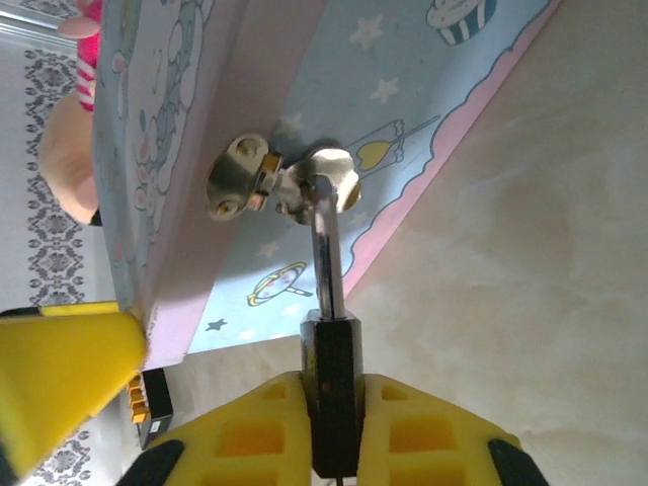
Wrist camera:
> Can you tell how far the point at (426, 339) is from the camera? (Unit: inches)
~5in
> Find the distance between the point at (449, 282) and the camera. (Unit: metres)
~0.12m
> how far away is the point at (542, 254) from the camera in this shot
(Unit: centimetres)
~10cm
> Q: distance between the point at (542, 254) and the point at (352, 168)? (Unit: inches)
~2in
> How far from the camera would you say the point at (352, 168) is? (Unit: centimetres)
~9cm
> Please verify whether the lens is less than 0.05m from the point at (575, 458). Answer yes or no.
No
